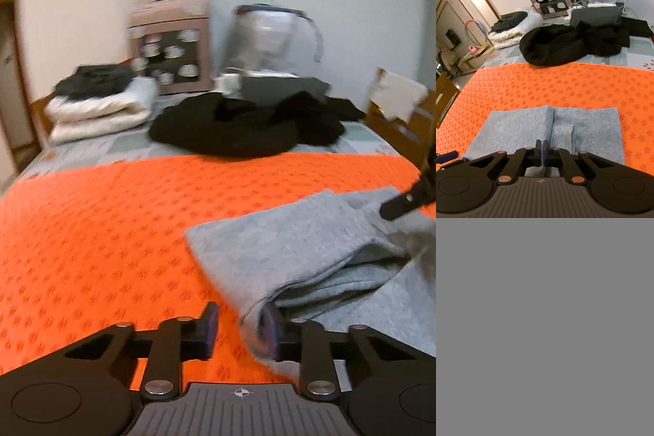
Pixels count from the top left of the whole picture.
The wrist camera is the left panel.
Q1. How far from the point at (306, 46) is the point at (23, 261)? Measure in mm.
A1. 1200 mm

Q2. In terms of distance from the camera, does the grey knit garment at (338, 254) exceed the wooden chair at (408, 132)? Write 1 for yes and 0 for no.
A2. 0

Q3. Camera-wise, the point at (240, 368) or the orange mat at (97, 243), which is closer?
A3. The point at (240, 368)

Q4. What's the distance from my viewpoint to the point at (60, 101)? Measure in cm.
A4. 53.4 cm

